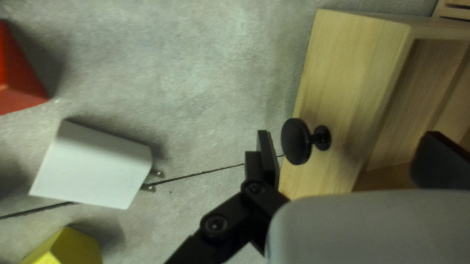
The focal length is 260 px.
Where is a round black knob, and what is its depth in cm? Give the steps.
Location: (297, 140)
Endpoints: (281, 137), (325, 150)
Apparent size = sqrt((325 - 281)^2 + (150 - 137)^2) = 46 px
True size: about 3.1 cm
Depth = focal length * true size / apparent size = 260 * 3.1 / 46 = 17.5 cm
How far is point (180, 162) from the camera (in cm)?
19.4
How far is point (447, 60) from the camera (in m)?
0.223
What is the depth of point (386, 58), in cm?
12.8
